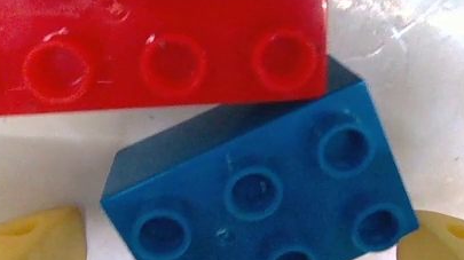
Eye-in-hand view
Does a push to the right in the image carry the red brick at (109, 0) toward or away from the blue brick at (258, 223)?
toward
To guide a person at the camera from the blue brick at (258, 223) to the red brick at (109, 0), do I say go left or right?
left
